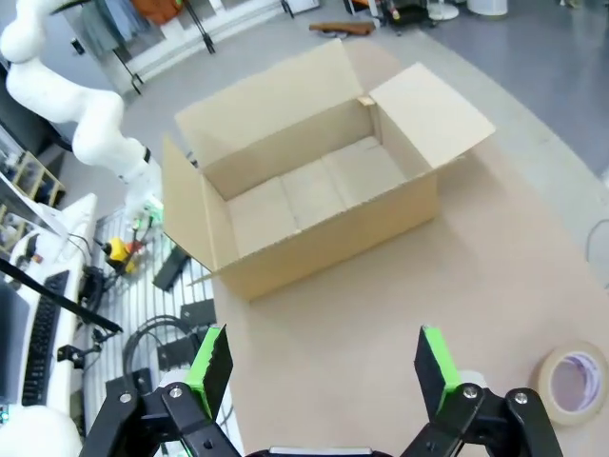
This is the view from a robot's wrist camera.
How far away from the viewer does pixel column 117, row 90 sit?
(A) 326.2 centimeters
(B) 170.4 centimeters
(A) 326.2 centimeters
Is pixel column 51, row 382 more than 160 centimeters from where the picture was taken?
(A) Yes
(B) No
(B) No
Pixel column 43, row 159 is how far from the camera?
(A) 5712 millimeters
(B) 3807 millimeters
(B) 3807 millimeters
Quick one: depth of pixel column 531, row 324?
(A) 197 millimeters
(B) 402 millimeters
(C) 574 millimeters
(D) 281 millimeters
(B) 402 millimeters
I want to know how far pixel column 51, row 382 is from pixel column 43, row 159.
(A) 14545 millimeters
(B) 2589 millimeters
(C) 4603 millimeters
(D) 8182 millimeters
(C) 4603 millimeters
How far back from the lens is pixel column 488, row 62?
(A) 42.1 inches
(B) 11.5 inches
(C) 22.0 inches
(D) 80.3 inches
(D) 80.3 inches
